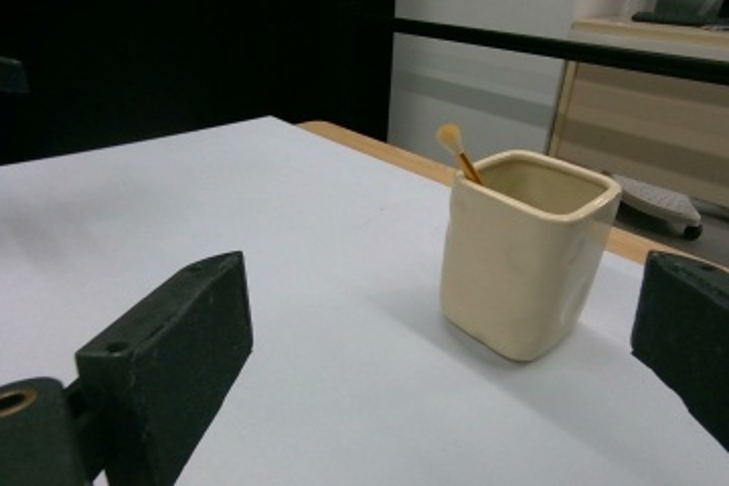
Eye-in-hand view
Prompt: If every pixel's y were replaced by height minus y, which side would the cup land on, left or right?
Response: right

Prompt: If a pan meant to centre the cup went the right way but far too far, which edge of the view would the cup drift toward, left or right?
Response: left

